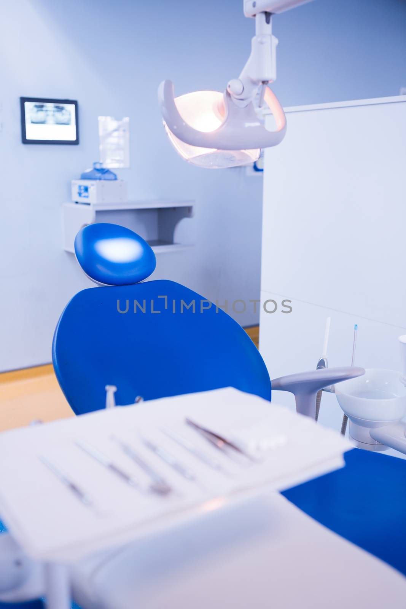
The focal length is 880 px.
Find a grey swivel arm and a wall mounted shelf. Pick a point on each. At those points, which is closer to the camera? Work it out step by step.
Grey swivel arm: pixel (313, 385), depth ≈ 231.2 cm
Wall mounted shelf: pixel (133, 219), depth ≈ 482.4 cm
Compare the depths: 231.2 < 482.4
Closer to the camera: grey swivel arm
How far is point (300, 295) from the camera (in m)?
3.298
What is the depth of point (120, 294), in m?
2.437
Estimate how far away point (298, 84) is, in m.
5.455
